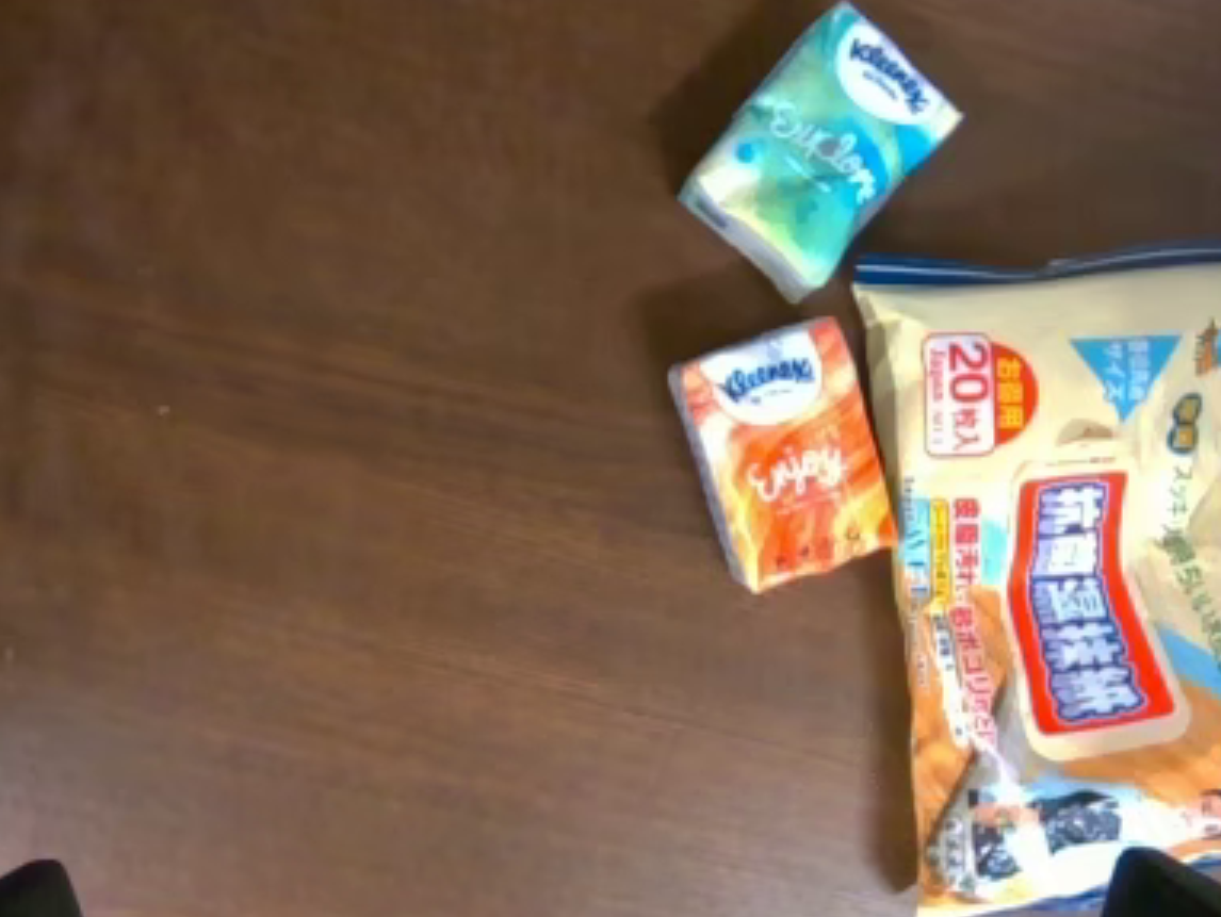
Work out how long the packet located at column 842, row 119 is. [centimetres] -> 7.4
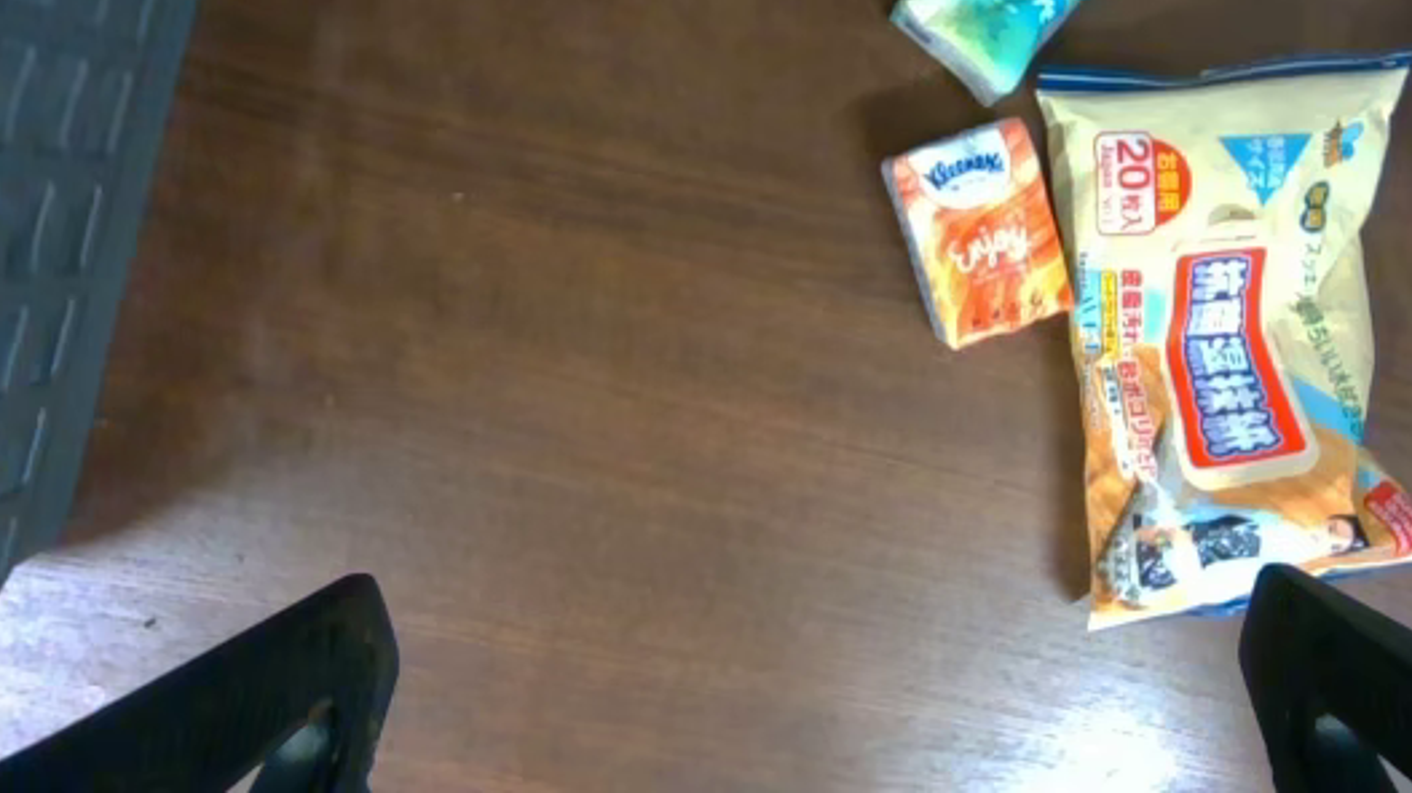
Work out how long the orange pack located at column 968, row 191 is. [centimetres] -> 7.5
